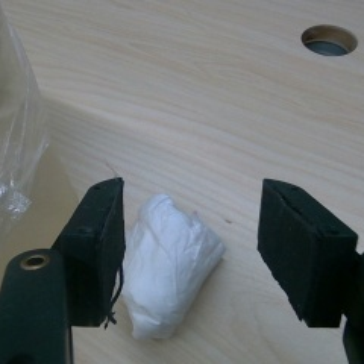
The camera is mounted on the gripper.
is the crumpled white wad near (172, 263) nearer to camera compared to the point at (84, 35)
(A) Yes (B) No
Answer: A
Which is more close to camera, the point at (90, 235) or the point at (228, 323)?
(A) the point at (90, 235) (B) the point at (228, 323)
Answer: A
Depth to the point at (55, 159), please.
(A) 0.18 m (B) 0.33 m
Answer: A
